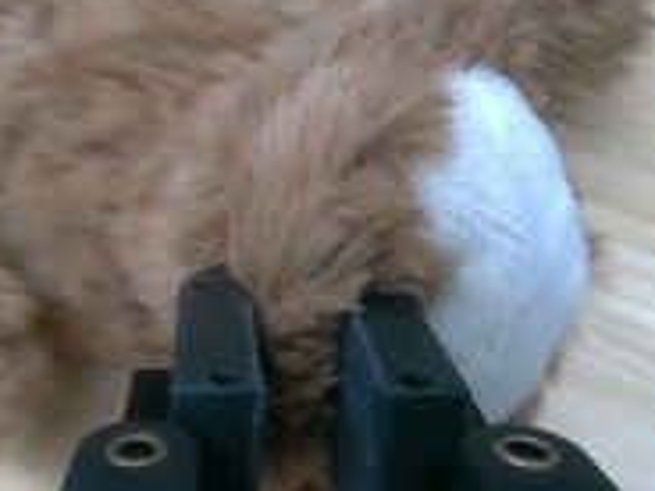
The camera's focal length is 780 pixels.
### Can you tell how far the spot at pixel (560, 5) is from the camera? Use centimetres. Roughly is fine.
21cm

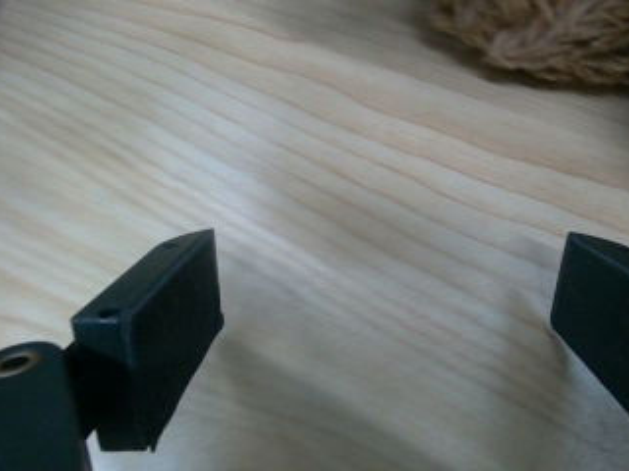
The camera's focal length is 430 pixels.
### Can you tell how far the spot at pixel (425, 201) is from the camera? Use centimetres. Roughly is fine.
12cm

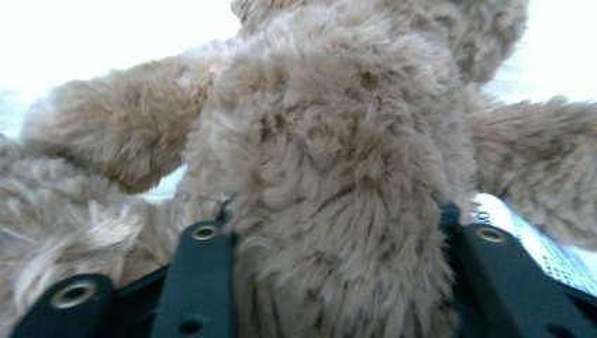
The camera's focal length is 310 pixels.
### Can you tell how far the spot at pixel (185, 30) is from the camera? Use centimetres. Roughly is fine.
25cm

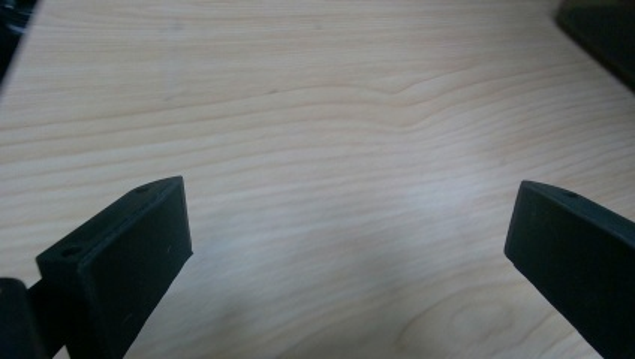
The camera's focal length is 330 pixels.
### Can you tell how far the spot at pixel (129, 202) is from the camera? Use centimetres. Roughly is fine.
7cm

